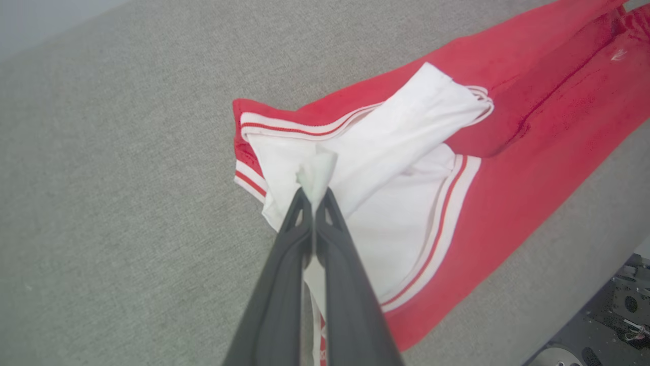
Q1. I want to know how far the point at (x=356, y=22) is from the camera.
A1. ~24.0 cm

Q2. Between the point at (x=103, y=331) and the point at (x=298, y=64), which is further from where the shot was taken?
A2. The point at (x=298, y=64)

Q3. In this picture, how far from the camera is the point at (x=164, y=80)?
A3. ~21.8 cm

